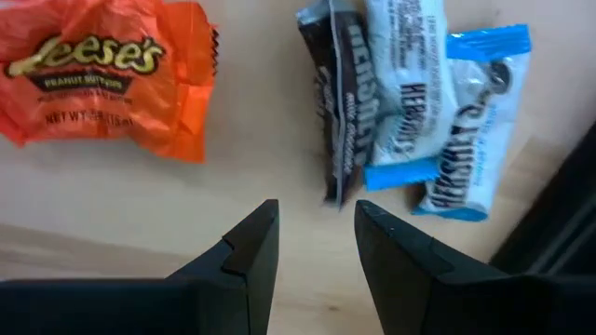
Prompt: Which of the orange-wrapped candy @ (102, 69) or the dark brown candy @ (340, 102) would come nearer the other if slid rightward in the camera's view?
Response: the orange-wrapped candy

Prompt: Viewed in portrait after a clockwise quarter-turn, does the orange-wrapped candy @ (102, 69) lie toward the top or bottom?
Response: top

